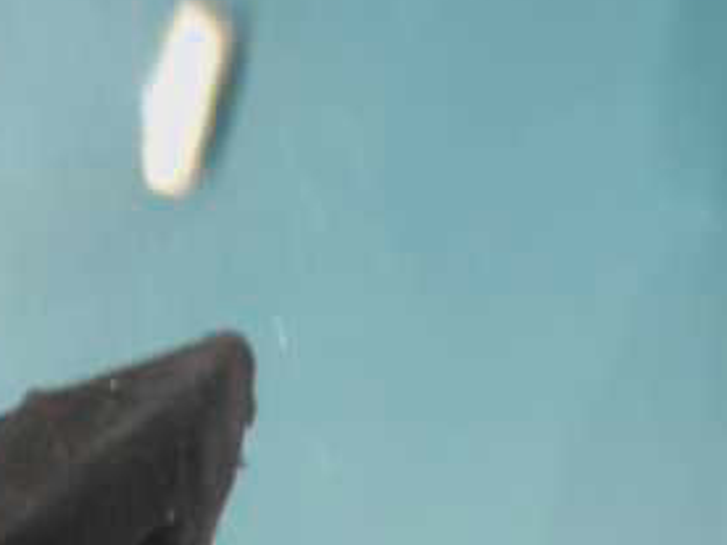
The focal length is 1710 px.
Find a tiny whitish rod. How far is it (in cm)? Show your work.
Location: (188, 93)
Opposite edges: (156, 191), (208, 3)
Span in the image = sqrt((208 - 156)^2 + (191 - 3)^2) = 195 px
Real span ≈ 3.1 cm
Depth = focal length * real span / span in the image = 1710 * 3.1 / 195 = 27.2 cm
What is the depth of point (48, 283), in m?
0.278
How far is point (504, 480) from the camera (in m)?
0.296
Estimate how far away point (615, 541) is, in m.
0.301
